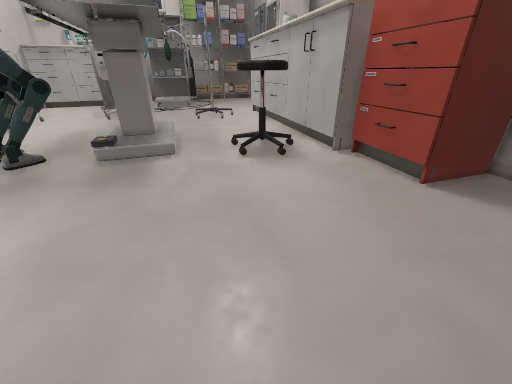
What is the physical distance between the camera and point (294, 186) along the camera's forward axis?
3.827 ft

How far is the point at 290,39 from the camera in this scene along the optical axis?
200.3 centimetres

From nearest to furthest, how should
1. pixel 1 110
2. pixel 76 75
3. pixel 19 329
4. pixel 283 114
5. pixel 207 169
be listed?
pixel 19 329
pixel 207 169
pixel 1 110
pixel 283 114
pixel 76 75

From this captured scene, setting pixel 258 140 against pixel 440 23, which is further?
pixel 258 140

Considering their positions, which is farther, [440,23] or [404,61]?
[404,61]

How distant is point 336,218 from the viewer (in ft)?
2.991

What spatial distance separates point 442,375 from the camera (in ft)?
1.448

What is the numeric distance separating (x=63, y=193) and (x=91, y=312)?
31.58 inches

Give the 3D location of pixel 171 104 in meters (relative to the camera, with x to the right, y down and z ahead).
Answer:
(-1.451, -1.502, 4.126)

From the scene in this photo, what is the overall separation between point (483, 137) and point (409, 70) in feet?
1.602

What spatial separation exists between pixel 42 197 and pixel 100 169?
13.76 inches

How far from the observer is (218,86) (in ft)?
14.663

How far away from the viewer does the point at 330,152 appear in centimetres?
164.6

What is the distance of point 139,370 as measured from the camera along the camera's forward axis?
0.452 m

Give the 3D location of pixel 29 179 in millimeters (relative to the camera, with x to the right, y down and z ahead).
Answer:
(-1194, -66, 1267)

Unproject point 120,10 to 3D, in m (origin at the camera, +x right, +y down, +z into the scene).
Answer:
(-0.659, -0.883, 1.170)

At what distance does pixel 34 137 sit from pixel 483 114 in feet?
10.265

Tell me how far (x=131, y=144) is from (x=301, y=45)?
1.445 meters

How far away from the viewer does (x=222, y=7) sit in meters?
3.971

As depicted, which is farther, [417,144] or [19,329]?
[417,144]

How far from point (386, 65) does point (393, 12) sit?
0.231 m

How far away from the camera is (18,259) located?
0.724 meters

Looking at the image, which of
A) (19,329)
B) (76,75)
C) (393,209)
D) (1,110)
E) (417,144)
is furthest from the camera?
(76,75)
